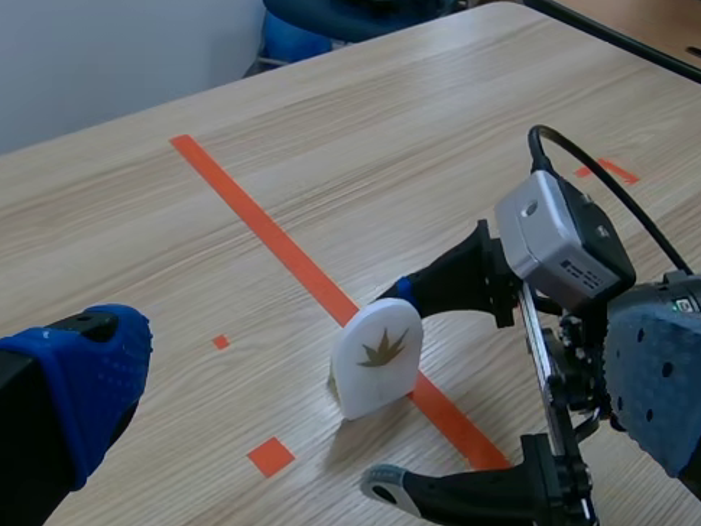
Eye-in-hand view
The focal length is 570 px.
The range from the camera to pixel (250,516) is 292mm.
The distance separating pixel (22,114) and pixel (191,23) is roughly 607mm.
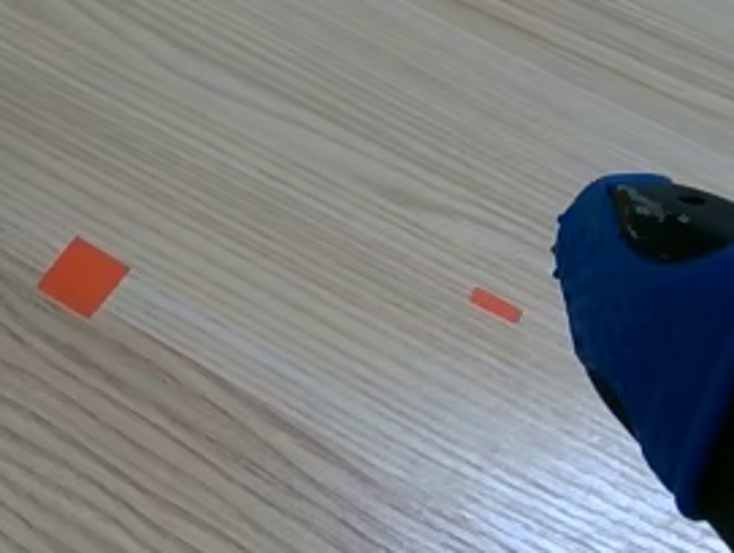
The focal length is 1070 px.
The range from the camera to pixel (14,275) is 293mm.
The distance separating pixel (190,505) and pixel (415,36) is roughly 174mm.
